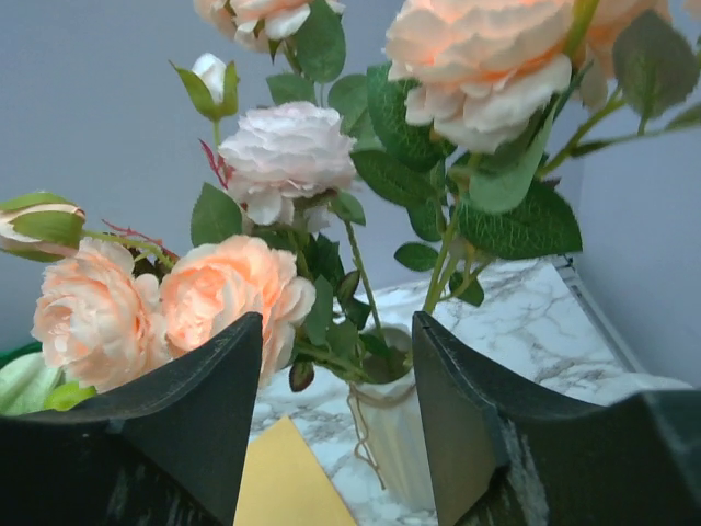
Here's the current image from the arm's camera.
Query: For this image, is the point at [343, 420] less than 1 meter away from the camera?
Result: Yes.
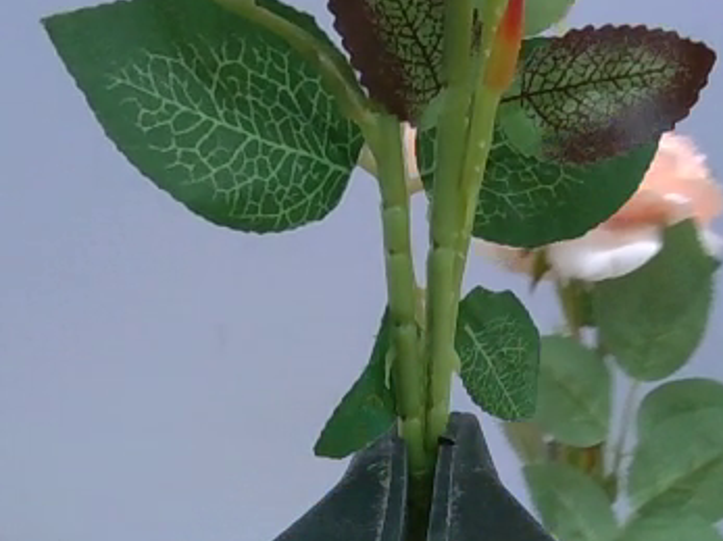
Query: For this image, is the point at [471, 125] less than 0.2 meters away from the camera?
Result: Yes.
